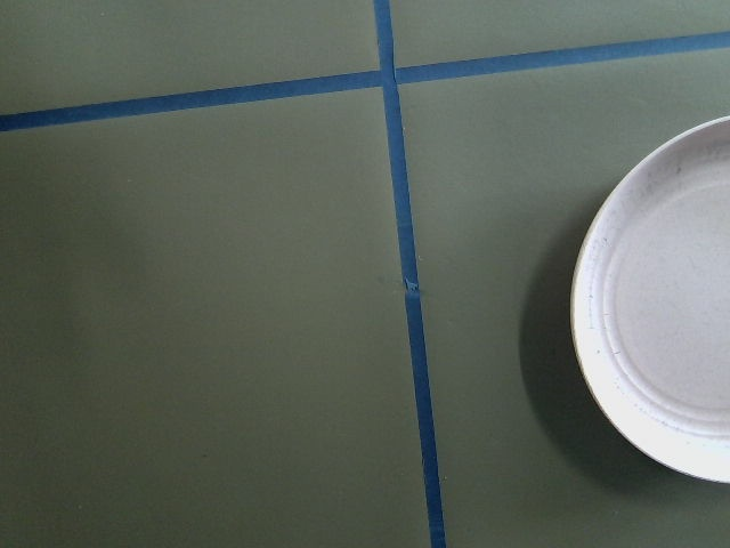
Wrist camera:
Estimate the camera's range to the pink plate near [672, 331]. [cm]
35.0 centimeters.
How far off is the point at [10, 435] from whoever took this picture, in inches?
14.2 inches.
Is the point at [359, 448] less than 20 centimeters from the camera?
No.
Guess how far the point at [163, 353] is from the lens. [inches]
14.0 inches.
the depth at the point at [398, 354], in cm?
35.5 centimeters.
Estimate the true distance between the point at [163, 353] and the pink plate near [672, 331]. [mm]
338 millimeters.
